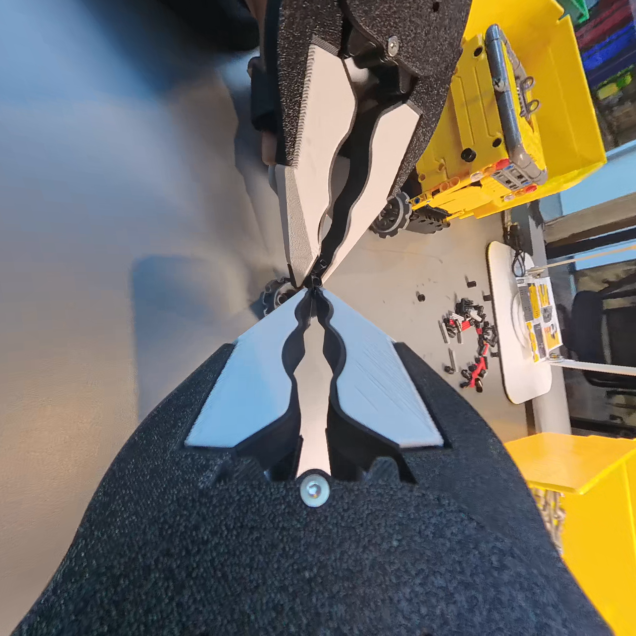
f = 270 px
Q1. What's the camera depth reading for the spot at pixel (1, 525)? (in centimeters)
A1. 10.5 centimeters

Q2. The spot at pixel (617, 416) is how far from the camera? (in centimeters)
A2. 314.5 centimeters

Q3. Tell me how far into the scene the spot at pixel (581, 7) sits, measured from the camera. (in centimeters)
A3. 48.7 centimeters

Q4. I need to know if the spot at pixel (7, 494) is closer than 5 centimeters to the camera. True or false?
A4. false

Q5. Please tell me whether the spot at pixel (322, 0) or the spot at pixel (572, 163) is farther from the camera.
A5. the spot at pixel (572, 163)

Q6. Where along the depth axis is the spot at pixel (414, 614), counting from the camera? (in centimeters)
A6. 3.8 centimeters

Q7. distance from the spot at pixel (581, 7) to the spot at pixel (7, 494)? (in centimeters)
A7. 95.8 centimeters

